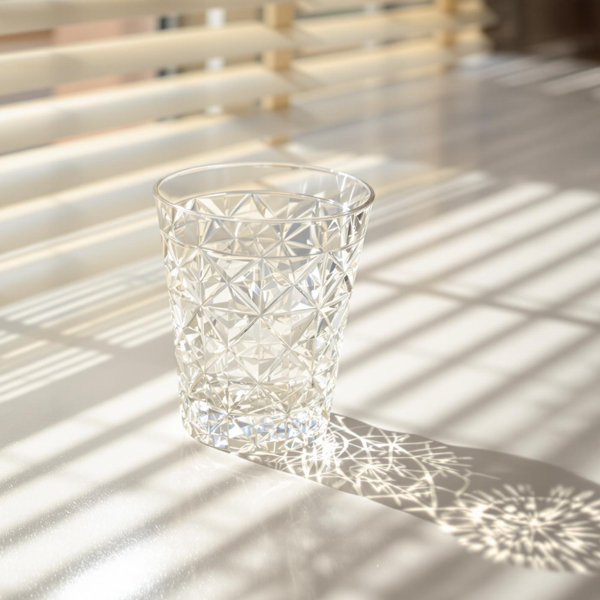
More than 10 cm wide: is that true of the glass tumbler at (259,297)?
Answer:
no
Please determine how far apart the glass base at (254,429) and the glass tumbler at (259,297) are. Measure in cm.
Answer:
~5.8 cm
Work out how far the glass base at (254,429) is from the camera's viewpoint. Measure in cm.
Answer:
~58.3 cm
